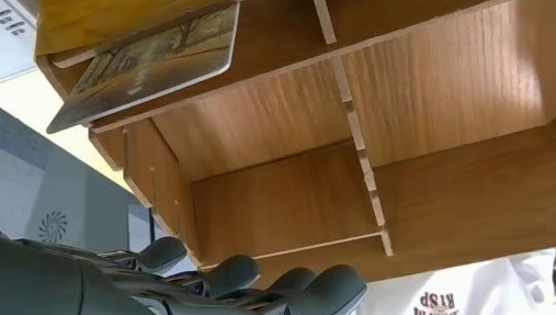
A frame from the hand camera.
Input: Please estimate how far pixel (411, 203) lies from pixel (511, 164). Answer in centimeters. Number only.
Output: 5.5
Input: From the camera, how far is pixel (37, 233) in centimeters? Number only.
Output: 118.4
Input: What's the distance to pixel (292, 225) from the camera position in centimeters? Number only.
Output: 26.2
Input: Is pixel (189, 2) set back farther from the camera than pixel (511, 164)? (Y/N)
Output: N.
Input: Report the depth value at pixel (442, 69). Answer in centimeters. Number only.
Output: 24.6
